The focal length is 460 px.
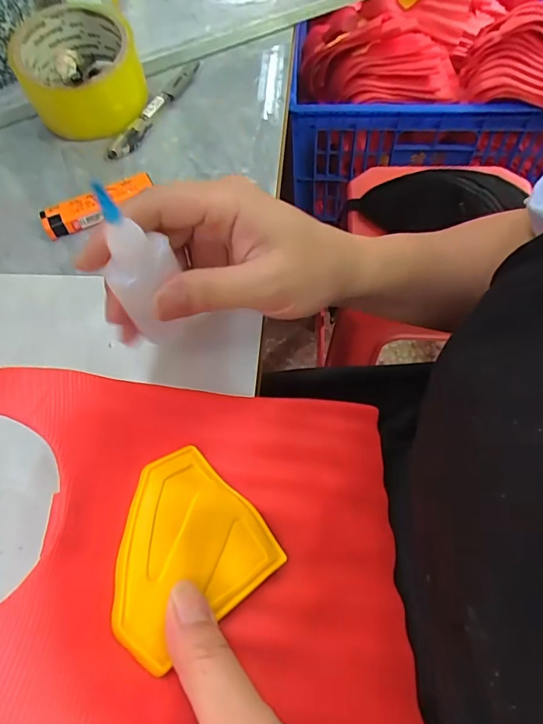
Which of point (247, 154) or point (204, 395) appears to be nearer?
point (204, 395)

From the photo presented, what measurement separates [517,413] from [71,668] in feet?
0.559

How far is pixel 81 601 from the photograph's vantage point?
16.2cm

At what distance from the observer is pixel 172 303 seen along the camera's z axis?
199 mm

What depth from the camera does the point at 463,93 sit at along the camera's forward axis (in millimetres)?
953

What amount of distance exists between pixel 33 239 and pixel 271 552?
26.8cm

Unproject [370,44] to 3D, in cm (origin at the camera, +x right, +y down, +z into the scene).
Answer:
(20.7, -66.1, 95.6)

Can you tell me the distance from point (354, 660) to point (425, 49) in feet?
3.620

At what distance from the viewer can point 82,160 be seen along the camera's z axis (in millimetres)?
369

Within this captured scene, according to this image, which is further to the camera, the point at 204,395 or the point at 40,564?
the point at 204,395

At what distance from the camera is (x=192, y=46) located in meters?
0.427

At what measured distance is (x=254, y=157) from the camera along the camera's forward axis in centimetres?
35.3

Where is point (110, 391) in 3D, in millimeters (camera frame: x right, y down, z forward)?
(-73, 13, 207)

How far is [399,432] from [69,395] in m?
0.207

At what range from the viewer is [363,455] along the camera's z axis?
0.889 ft

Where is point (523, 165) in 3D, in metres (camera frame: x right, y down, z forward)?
(0.566, -0.441, 1.031)

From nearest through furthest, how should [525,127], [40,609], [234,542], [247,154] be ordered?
[40,609], [234,542], [247,154], [525,127]

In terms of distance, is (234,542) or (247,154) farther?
(247,154)

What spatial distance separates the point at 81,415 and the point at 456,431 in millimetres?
155

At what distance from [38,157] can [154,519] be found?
0.327 m

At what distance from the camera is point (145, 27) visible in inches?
18.03

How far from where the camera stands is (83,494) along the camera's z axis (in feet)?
0.602

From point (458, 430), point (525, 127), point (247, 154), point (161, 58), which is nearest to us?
point (458, 430)
